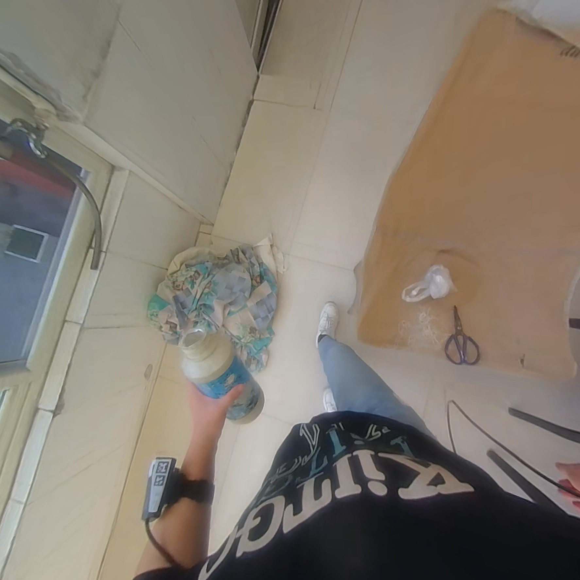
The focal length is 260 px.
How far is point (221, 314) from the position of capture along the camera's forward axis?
1.13 meters

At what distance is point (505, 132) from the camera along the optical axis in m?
0.60

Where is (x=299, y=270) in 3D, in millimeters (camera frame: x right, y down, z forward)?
(50, -100, 1338)

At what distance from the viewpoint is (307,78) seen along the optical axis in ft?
4.53

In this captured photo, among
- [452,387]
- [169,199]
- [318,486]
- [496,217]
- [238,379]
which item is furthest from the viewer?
[169,199]

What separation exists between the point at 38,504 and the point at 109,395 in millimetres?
356

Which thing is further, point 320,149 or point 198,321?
point 320,149

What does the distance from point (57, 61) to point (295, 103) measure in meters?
1.10

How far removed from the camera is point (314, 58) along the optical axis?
140.4cm

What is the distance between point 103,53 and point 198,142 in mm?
454

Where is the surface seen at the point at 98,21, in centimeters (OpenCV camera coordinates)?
(-49.6, -69.6, 66.6)

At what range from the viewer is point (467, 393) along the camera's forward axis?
83.2cm

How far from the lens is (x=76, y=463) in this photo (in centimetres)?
96.7

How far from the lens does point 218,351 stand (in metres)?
0.43

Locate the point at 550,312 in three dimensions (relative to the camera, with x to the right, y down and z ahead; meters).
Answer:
(0.767, 0.066, 0.755)

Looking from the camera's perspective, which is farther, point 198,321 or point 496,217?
point 198,321

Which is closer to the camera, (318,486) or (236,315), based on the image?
(318,486)

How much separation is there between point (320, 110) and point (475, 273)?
1.13 m

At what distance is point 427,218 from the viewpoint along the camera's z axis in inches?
31.94

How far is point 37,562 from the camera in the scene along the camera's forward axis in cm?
87.3

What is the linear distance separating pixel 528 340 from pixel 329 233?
87.9 centimetres

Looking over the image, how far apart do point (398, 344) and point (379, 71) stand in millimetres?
1300

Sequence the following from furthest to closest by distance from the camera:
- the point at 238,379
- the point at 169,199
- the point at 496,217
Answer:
the point at 169,199, the point at 496,217, the point at 238,379
